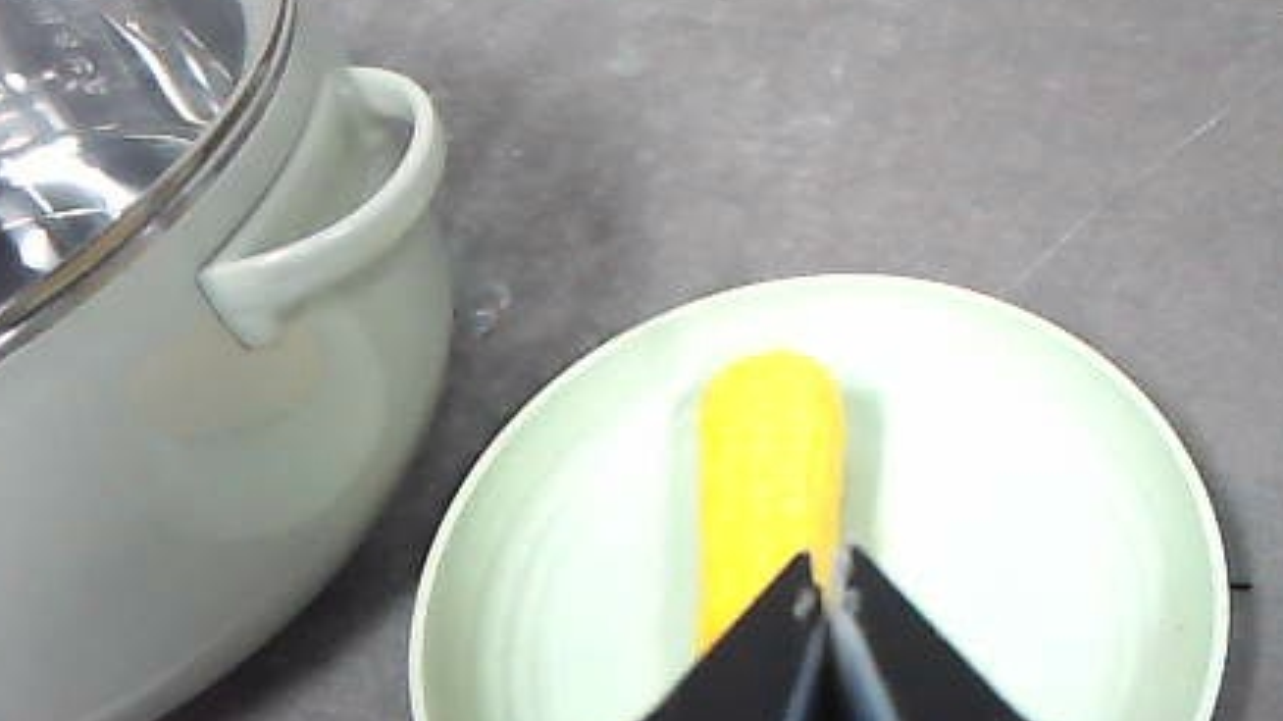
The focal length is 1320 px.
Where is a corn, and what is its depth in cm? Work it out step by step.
Location: (766, 481)
Endpoints: (698, 501), (843, 501)
Apparent span = 843 - 698 = 145 px
Physical span ≈ 3.7 cm
Depth = focal length * physical span / apparent span = 1320 * 3.7 / 145 = 33.7 cm
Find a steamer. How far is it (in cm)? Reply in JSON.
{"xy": [157, 392], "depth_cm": 28.2}
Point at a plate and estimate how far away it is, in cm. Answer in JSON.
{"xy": [1072, 510], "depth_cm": 35.4}
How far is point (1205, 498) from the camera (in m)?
0.328
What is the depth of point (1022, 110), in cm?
47.6
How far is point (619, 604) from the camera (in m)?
0.354
